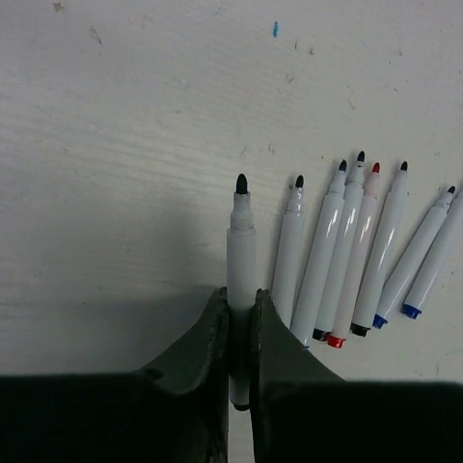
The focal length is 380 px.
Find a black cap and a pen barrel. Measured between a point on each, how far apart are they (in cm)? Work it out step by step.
Black cap: at (357, 330), depth ≈ 18.2 cm
Pen barrel: at (353, 198), depth ≈ 17.2 cm
Difference across the image ≈ 6.3 cm
Depth difference = 18.2 − 17.2 = 1.0 cm
Total distance = √(difference across the image² + depth difference²) = √(6.3² + 1.0²) = 6.4 cm
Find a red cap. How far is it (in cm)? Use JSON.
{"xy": [334, 341], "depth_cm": 17.5}
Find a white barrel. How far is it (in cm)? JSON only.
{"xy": [417, 298], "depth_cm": 19.6}
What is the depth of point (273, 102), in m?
0.155
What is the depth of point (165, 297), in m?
0.142
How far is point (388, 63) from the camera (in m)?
0.181
